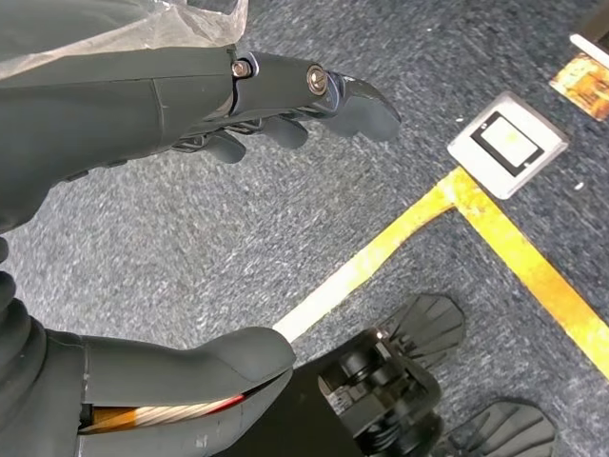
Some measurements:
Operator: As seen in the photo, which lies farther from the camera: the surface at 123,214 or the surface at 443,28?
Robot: My answer is the surface at 123,214.
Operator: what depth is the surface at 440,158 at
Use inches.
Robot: Depth: 24.6 inches.
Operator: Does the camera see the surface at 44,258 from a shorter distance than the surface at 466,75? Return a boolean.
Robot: false
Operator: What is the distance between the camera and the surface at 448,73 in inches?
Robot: Somewhere near 24.7 inches.
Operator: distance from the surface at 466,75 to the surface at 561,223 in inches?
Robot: I'd say 9.8 inches.
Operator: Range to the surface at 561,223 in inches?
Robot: The depth is 22.0 inches.
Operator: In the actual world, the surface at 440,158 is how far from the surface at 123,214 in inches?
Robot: It's about 29.1 inches.
